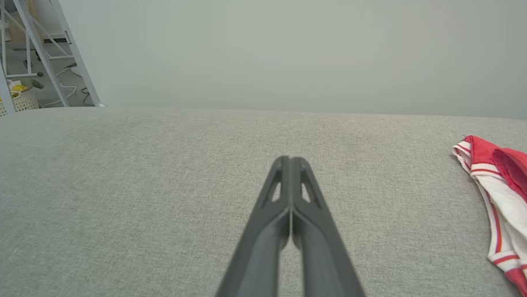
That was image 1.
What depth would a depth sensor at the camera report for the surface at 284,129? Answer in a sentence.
The camera sees the surface at 284,129 at a depth of 42.4 cm.
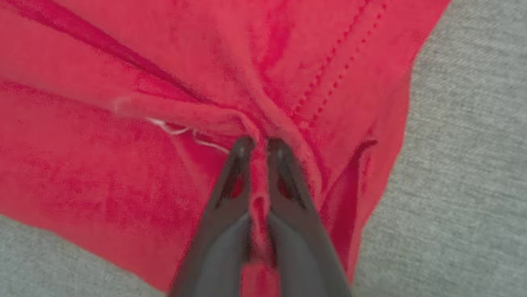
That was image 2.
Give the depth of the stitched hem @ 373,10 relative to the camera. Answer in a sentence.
The camera is separated from the stitched hem @ 373,10 by 10.6 cm.
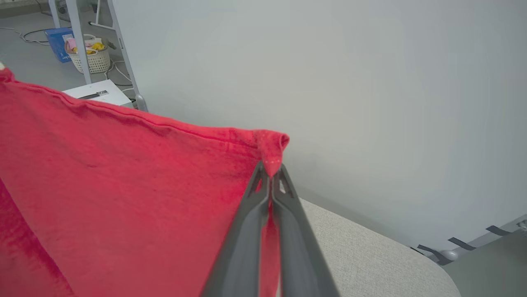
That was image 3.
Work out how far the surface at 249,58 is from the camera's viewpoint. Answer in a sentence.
Seen from the camera, the surface at 249,58 lies at a depth of 47.7 cm.
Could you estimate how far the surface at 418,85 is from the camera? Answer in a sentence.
The distance from the camera to the surface at 418,85 is 34.8 cm.
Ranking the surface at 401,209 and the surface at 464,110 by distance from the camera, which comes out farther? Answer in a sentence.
Of the surface at 401,209 and the surface at 464,110, the one sitting further away is the surface at 401,209.
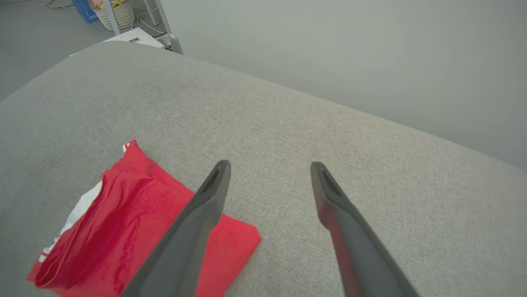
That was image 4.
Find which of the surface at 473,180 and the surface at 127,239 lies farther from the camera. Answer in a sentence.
Of the two, the surface at 473,180 and the surface at 127,239, the farther is the surface at 473,180.
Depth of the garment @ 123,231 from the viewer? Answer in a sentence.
The distance between the camera and the garment @ 123,231 comes out to 22.8 cm.
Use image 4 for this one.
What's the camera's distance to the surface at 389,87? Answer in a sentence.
The picture puts the surface at 389,87 at a depth of 48.3 cm.
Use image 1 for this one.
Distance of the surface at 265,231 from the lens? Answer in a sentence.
The camera is separated from the surface at 265,231 by 7.4 cm.
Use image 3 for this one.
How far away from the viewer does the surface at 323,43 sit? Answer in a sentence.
The surface at 323,43 appears at a camera distance of 38.3 cm.
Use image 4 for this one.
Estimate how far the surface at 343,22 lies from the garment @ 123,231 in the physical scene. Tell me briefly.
Straight-line distance, the garment @ 123,231 to the surface at 343,22: 54.0 cm.
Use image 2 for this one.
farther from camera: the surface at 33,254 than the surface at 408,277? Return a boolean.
true
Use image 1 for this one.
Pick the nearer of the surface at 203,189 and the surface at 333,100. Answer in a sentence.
When the surface at 203,189 and the surface at 333,100 are compared by distance to the camera, the closer is the surface at 203,189.
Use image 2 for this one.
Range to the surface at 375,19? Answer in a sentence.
The surface at 375,19 lies at roughly 10.6 cm from the camera.
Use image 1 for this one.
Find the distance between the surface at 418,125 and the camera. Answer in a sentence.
The picture puts the surface at 418,125 at a depth of 41.3 cm.
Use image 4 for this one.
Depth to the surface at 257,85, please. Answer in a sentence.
The distance between the camera and the surface at 257,85 comes out to 42.1 cm.
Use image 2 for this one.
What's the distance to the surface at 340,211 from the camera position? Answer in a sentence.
Seen from the camera, the surface at 340,211 lies at a depth of 11.4 cm.
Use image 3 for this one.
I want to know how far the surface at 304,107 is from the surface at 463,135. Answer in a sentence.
The Euclidean distance from the surface at 304,107 to the surface at 463,135 measures 30.6 cm.
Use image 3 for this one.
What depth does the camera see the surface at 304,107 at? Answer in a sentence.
The estimated depth of the surface at 304,107 from the camera is 48.4 cm.
